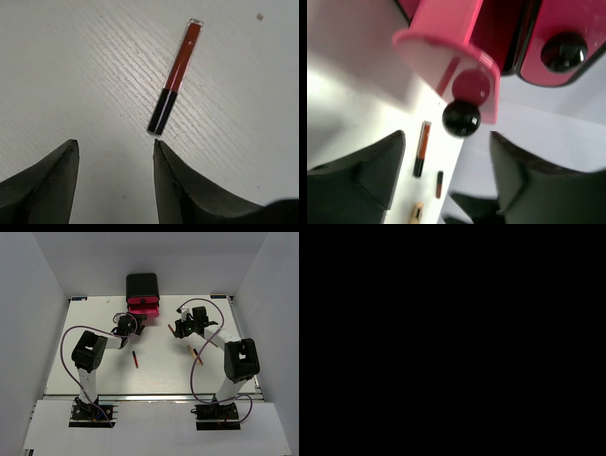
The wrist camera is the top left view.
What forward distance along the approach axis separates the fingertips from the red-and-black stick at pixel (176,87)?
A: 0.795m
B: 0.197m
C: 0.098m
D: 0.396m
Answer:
C
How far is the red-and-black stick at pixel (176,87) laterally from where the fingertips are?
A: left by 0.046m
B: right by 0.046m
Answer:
B
